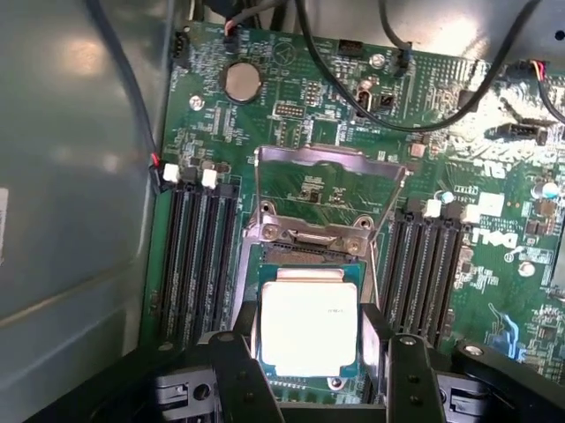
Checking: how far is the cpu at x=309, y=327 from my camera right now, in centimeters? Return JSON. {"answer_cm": 14.0}
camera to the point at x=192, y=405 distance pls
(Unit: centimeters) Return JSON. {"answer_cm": 9.8}
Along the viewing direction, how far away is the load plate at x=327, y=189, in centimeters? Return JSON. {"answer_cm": 19.5}
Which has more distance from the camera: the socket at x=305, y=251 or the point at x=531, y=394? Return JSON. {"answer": "socket at x=305, y=251"}
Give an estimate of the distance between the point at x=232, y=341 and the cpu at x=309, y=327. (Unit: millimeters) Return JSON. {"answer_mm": 45}
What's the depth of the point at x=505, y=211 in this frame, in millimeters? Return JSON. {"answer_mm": 191}
